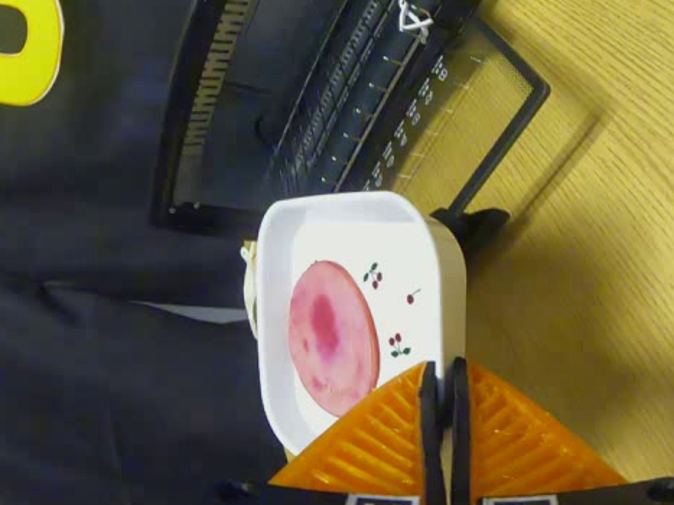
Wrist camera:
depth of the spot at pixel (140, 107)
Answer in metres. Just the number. 0.760
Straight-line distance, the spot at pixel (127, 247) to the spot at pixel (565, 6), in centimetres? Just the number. 103.1
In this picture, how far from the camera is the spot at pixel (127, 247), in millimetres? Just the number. 1009
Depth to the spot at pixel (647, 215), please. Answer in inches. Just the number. 6.3
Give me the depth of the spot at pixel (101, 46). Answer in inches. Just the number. 25.6
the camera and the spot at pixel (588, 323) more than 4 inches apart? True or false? true
